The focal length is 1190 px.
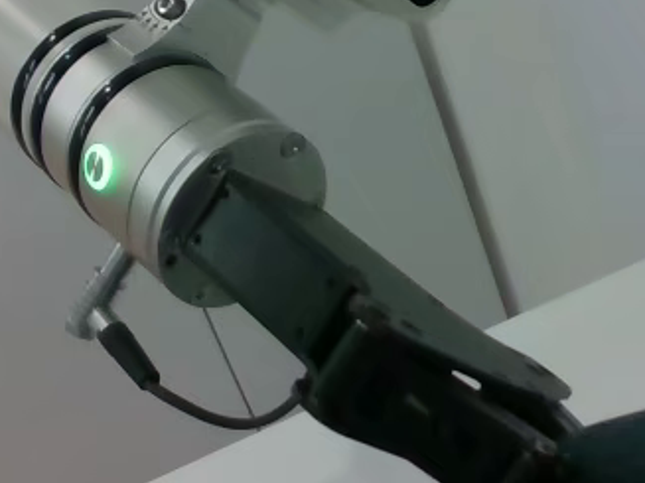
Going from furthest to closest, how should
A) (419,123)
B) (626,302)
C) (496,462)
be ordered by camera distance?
(419,123) → (626,302) → (496,462)

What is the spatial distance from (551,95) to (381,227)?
0.46 meters

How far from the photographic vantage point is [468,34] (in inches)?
42.37

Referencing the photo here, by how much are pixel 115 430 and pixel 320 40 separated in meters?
0.53

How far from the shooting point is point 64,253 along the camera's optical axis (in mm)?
1348

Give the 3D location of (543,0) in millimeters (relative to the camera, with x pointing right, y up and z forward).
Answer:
(161, 176, 863)

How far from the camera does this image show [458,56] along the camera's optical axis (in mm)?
1134

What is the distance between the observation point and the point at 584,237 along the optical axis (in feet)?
3.32

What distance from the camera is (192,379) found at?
1441 mm

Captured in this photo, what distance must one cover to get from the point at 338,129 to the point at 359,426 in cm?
104.5

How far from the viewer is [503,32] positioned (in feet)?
3.21

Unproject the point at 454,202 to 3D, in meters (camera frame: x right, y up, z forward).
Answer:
(0.152, 0.045, 1.362)

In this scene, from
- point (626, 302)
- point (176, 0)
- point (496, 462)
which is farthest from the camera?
point (626, 302)

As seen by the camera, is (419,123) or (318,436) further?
(419,123)

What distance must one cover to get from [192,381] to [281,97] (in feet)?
1.22

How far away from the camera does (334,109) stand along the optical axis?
1307 millimetres

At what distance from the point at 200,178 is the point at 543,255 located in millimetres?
856

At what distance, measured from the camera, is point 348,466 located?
2.207ft

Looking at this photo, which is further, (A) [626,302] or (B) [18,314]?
(B) [18,314]

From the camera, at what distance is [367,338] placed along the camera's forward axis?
0.913ft

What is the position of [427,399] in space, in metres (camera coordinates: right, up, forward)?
(0.025, -0.037, 0.281)

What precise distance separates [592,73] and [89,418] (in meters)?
0.83
